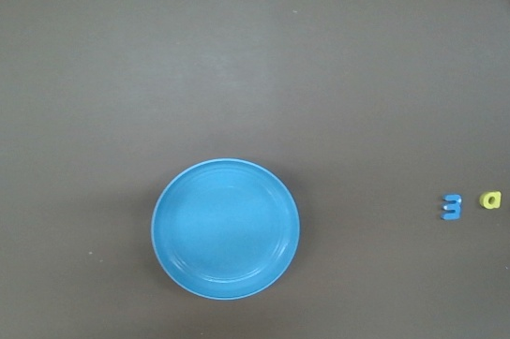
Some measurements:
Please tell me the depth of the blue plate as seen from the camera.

50.2 cm

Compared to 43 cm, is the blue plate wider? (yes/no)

no

